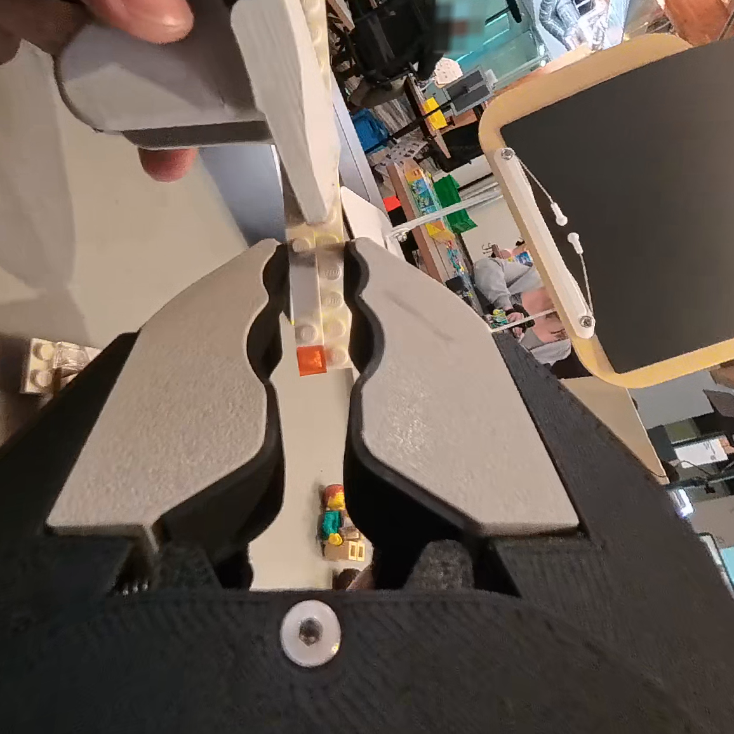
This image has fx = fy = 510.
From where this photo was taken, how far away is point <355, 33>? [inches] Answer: Looks like 146.9 in.
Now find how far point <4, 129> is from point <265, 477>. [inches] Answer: About 6.9 in apart.
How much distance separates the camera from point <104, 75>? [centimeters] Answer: Maybe 10.2 cm.
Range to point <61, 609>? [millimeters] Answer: It's 58 mm away.
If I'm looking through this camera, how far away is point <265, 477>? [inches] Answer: Its depth is about 2.9 in.
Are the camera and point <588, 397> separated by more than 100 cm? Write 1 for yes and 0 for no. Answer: 1
